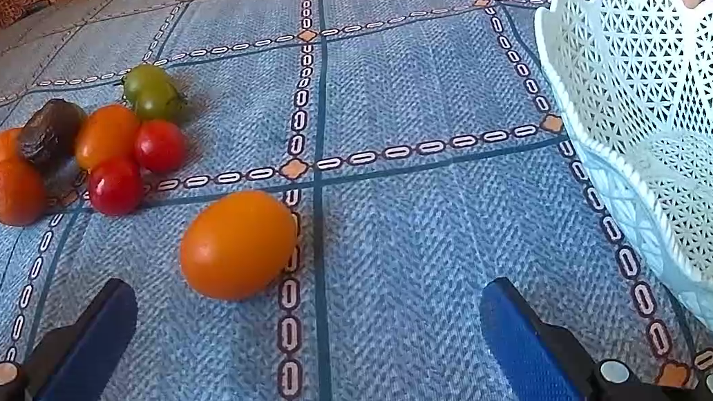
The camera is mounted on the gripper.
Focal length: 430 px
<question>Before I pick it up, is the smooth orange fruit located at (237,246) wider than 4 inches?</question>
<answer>nope</answer>
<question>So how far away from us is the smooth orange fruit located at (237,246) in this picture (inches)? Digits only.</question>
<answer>5.6</answer>
